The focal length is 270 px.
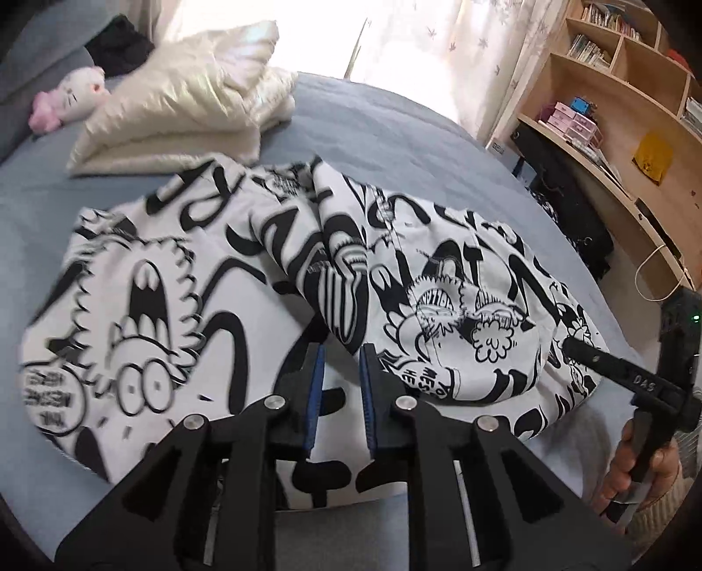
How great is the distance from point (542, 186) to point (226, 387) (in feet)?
5.774

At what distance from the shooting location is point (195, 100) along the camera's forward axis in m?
0.225

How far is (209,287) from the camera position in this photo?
194mm

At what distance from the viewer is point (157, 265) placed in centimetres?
18.8

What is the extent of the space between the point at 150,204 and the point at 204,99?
0.140 metres

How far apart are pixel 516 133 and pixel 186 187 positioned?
1.923 metres

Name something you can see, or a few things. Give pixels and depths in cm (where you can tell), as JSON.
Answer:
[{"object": "printed garment", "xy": [246, 281], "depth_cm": 20.8}, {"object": "bed", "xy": [395, 128]}]

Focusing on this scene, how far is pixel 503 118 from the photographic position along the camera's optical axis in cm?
129.3

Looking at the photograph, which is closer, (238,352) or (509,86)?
(238,352)

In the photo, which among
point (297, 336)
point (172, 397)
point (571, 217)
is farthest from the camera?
point (571, 217)

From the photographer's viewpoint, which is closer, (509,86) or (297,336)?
(297,336)

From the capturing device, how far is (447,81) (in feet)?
3.969

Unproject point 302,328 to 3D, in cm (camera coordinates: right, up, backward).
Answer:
(-3.3, -3.5, -19.6)

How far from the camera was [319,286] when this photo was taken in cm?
18.8

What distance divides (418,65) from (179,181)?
157.9cm

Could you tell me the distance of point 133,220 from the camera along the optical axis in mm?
191

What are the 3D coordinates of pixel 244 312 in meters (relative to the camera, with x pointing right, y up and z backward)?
(-0.077, -0.024, -0.191)

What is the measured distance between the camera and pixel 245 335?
18.0cm
